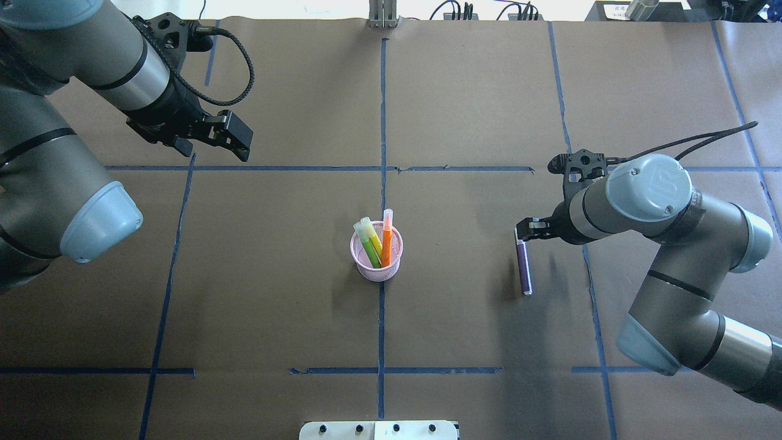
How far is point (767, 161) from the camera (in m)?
0.908
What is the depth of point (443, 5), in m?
1.173
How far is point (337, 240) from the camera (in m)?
0.844
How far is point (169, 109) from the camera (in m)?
0.478
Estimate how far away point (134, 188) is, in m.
0.873
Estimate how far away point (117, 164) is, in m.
0.894
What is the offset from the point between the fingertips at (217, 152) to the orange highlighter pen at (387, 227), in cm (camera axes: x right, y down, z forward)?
25.2, 11.3, 10.4
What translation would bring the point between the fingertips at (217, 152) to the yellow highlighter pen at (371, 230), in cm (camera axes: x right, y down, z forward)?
22.4, 11.9, 11.3
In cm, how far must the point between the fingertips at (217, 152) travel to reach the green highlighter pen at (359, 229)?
25.5
